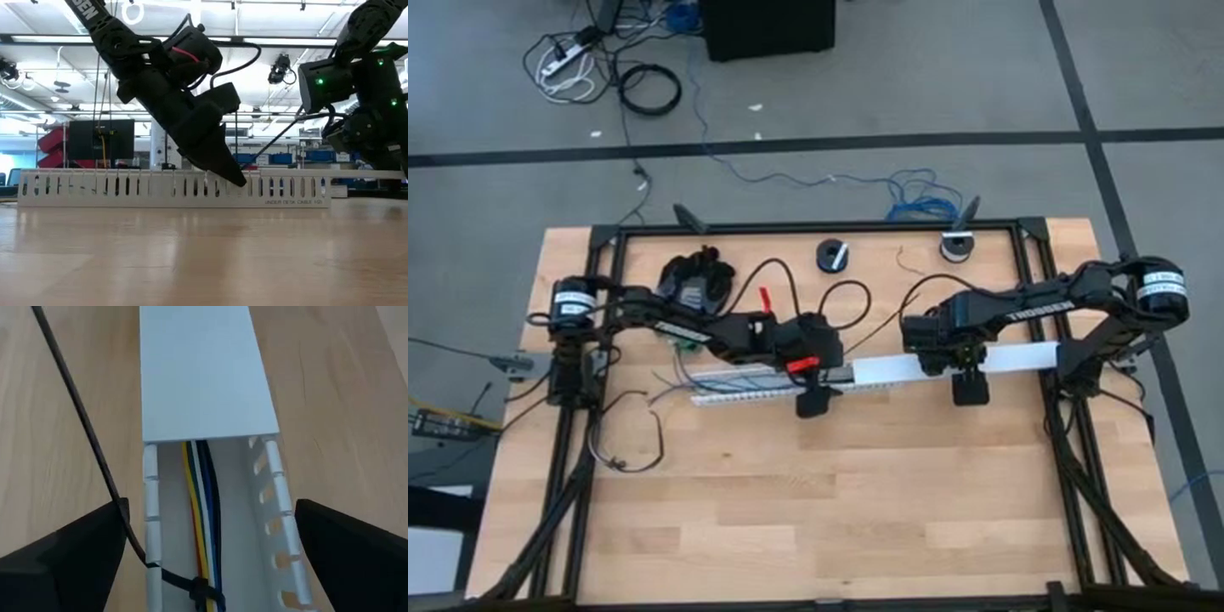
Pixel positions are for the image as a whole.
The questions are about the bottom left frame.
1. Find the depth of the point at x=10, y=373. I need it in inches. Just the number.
6.4
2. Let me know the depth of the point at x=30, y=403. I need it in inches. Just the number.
6.1
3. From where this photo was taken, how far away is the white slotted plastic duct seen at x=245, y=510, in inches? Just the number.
5.3
